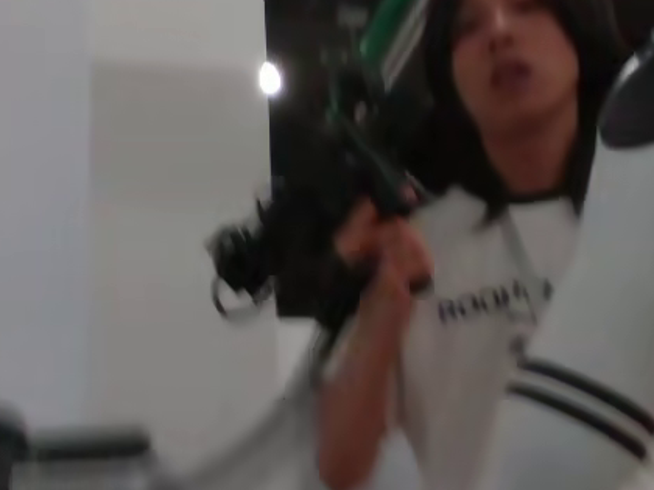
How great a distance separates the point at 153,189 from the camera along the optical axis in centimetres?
196.4

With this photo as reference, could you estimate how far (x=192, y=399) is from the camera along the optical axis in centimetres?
183.9

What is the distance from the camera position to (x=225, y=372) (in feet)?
6.161

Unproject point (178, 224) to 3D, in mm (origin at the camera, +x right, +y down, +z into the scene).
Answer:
(-308, -42, 1954)

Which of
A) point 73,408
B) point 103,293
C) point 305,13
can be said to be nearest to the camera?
point 73,408

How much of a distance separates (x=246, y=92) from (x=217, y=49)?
0.393 ft

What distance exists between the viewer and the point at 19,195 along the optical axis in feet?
2.779

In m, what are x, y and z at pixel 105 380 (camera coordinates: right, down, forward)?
(-0.425, 0.260, 1.799)

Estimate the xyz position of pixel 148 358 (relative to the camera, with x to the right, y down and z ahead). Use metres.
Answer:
(-0.348, 0.223, 1.838)

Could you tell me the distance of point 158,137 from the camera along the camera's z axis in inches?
79.08

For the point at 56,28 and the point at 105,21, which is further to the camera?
the point at 105,21

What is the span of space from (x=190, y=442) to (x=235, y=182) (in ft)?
1.853

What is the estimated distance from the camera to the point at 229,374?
1879mm

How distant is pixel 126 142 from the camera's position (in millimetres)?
1982

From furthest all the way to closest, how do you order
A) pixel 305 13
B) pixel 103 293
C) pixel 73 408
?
pixel 305 13
pixel 103 293
pixel 73 408

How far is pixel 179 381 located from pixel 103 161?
0.487 metres

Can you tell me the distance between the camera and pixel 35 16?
0.915 metres

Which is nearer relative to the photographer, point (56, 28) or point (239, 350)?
point (56, 28)

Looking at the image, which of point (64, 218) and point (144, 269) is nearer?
point (64, 218)

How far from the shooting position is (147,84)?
2.043 meters

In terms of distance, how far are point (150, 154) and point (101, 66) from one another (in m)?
0.222

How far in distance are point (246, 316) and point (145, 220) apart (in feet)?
0.941

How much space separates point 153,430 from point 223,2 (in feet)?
3.239
